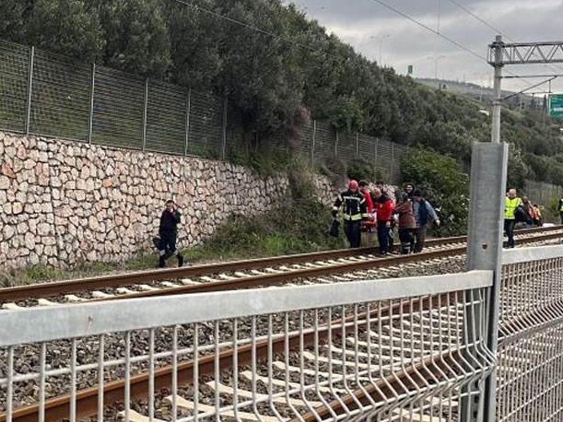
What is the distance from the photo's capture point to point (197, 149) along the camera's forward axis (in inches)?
883

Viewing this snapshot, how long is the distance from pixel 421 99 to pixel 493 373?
45.0 meters

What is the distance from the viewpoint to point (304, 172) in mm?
26502

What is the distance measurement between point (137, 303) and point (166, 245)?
598 inches

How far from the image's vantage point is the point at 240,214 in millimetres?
23193

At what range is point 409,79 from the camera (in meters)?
55.1

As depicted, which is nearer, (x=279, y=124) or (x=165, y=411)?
(x=165, y=411)

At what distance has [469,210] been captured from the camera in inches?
163

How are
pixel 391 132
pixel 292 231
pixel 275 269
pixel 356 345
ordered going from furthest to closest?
pixel 391 132 → pixel 292 231 → pixel 275 269 → pixel 356 345

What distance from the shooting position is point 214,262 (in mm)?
18805

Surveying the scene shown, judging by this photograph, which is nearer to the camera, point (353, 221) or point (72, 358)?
point (72, 358)

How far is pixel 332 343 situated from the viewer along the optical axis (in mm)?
2976

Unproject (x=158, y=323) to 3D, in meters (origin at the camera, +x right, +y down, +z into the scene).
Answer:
(-0.32, 0.29, 2.11)

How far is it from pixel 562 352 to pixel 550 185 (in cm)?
6088

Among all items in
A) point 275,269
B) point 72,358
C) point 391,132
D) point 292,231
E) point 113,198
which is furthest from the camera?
point 391,132

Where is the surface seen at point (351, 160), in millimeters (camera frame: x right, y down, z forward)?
(2673, -1918, 31143)

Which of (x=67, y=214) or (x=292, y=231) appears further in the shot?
(x=292, y=231)

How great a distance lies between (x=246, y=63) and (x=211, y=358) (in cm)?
2058

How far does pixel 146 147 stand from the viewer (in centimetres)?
2039

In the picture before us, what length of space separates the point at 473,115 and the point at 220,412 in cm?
7082

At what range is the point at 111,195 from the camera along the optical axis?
18723mm

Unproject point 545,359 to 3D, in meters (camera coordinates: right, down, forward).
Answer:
(1.61, 0.91, 4.99)

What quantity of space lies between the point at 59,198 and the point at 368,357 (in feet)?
48.8
